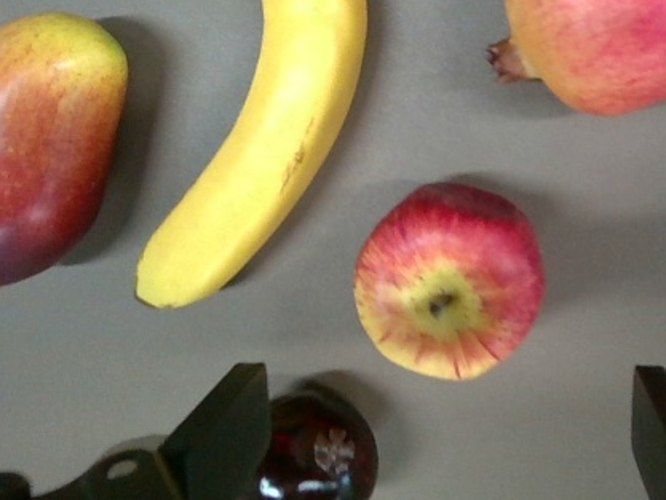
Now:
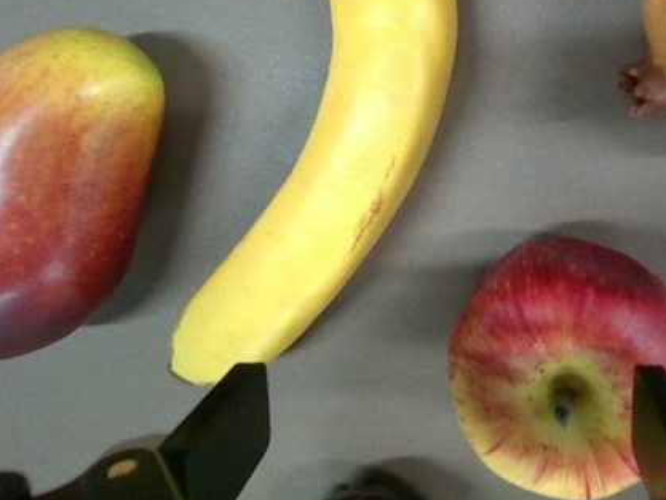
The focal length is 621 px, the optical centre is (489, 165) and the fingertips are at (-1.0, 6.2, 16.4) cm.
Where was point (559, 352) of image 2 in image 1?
[432, 263]
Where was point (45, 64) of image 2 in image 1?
[28, 42]
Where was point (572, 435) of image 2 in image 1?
[444, 326]
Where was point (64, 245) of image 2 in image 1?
[46, 189]
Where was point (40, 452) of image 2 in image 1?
[26, 372]
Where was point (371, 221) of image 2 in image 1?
[296, 168]
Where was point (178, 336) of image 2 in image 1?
[141, 266]
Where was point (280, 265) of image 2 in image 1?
[223, 205]
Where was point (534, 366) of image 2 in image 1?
[414, 274]
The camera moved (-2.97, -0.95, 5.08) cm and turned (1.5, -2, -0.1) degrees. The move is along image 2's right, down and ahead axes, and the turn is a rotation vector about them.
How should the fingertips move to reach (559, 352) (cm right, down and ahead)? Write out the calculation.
In image 1: (432, 263)
Lens distortion: small
Without the rotation = (432, 263) rotated by (-1.5, 2, 0.1) degrees = (453, 279)
Disparity in x = 453 - 559 = -106 px
Pixels from centre = 453 - 489 = -36 px
Depth = (focal length · move right - pixels from centre · move ahead) / disparity = (621 · (-2.97) - (-36) · 5.08) / (-106) = (-1844.37 - (-182.88)) / (-106) = -1661.49 / (-106) = 15.7 cm
Right of the camera = (x - centre x) · depth / focal length = (559 - 489) · 15.7 / 621 = 1.8 cm
Down from the camera = (y - centre y) · depth / focal length = (352 - 165) · 15.7 / 621 = 4.7 cm
Offset = (right, down, depth) - fingertips = (1.8, 4.7, 15.7) - (-1.0, 6.2, 16.4) = (2.8, -1.5, -0.7) cm
Would closing now pinch that exact spot? maybe
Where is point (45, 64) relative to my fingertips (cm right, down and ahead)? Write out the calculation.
In image 1: (28, 42)
Lens distortion: small
Without the rotation = (28, 42) rotated by (-1.5, 2, 0.1) degrees = (63, 61)
Disparity in x = 63 - 45 = 18 px
Pixels from centre = 63 - 489 = -426 px
Depth = (focal length · move right - pixels from centre · move ahead) / disparity = (621 · (-2.97) - (-426) · 5.08) / 18 = (-1844.37 - (-2164.08)) / 18 = 319.71 / 18 = 17.8 cm
Right of the camera ≈ -12.9 cm
Down from the camera ≈ -2.9 cm
Offset = (right, down, depth) - fingertips = (-12.9, -2.9, 17.8) - (-1.0, 6.2, 16.4) = (-11.9, -9.1, 1.4) cm
Would closing now pinch that exact spot? no
